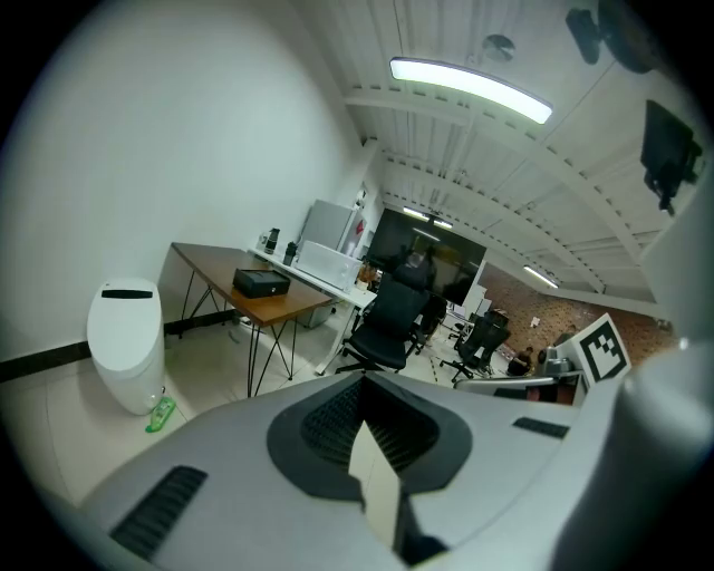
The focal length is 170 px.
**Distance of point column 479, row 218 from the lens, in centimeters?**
approx. 307.2 centimeters

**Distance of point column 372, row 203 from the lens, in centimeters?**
approx. 305.7 centimeters

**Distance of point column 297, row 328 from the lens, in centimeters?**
approx. 189.3 centimeters

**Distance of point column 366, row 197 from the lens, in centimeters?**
approx. 271.8 centimeters

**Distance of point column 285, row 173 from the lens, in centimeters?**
approx. 133.7 centimeters

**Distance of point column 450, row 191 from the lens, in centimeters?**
approx. 246.9 centimeters

